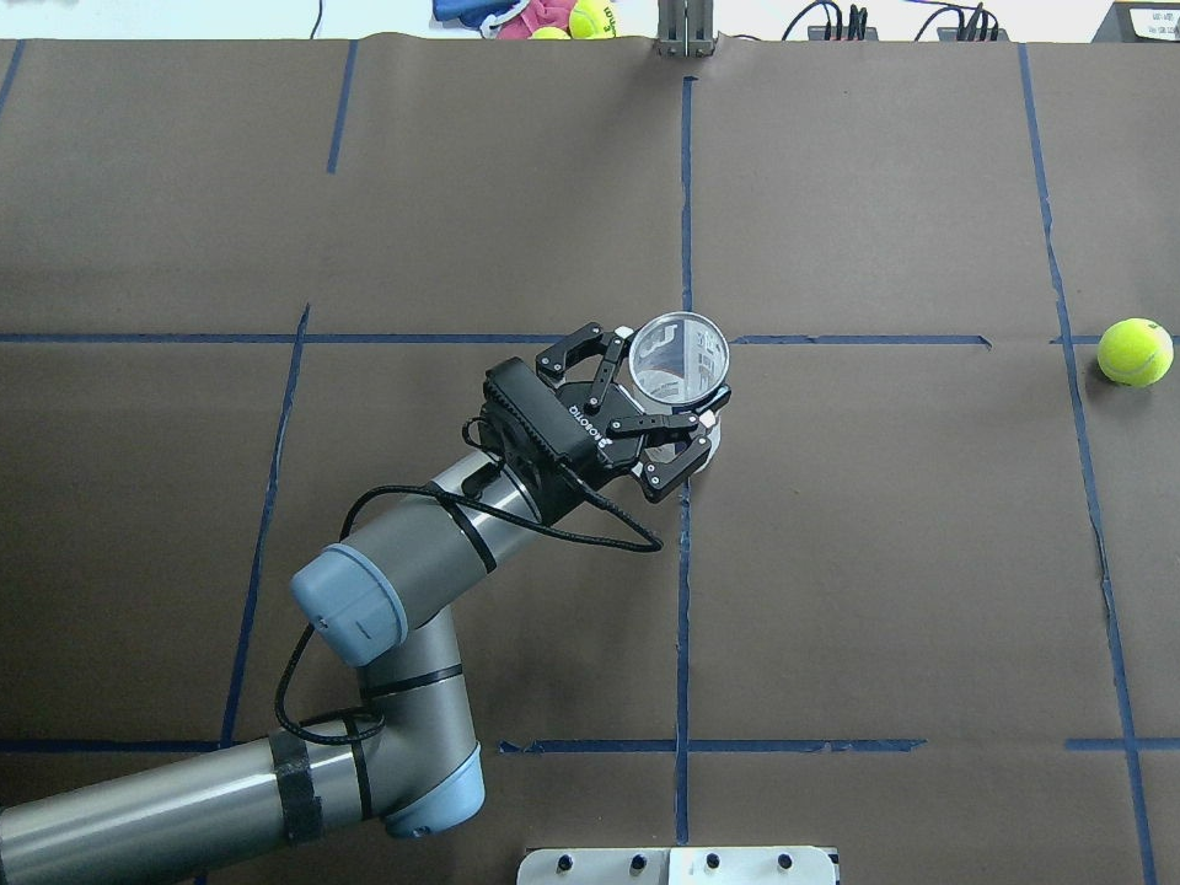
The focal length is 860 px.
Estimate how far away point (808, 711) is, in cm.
76.4
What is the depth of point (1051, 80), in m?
1.021
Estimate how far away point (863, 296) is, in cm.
91.7
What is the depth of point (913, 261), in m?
0.934
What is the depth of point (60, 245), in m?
0.931
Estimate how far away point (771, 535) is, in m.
0.825
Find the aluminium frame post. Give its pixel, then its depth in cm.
(684, 26), 99.0 cm
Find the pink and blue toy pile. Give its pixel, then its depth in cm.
(495, 20), 116.4 cm
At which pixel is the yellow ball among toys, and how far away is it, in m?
(589, 20), 1.116 m
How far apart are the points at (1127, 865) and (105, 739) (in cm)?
88.5
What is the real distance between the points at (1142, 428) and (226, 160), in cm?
103.4
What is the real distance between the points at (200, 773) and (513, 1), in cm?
100.8
